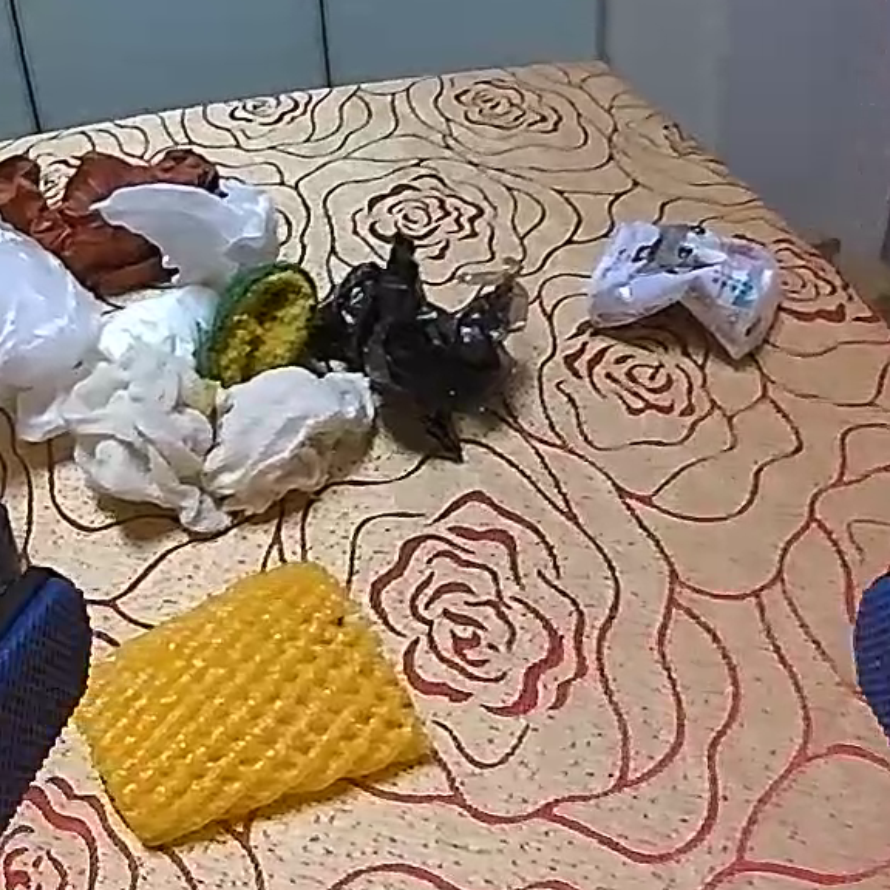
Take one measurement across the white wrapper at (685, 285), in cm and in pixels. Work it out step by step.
Real span ≈ 7.0 cm
Endpoints: (596, 264), (778, 307)
Span in pixels = sqrt((778 - 596)^2 + (307 - 264)^2) = 187 px
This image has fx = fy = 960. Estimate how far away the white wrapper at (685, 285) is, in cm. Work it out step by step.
Distance from the camera = focal length * real span / span in pixels = 960 * 7.0 / 187 = 35.9 cm
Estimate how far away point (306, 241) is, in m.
0.42
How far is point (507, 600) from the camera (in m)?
0.26
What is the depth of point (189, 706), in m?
0.20
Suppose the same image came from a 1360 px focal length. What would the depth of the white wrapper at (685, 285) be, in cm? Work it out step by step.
Distance from the camera = focal length * real span / span in pixels = 1360 * 7.0 / 187 = 50.9 cm
